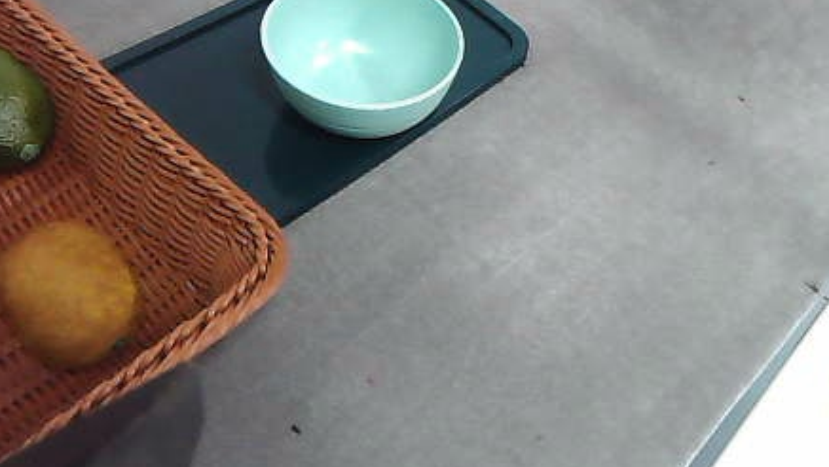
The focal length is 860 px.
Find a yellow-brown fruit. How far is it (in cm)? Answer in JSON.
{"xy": [67, 291], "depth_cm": 38.7}
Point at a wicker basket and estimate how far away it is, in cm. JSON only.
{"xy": [190, 213], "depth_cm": 43.7}
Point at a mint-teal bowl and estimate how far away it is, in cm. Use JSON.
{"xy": [363, 52], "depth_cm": 57.9}
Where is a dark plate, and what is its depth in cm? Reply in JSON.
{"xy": [209, 82], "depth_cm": 55.0}
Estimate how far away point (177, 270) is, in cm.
45.5
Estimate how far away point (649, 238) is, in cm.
54.0
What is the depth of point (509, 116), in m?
0.584
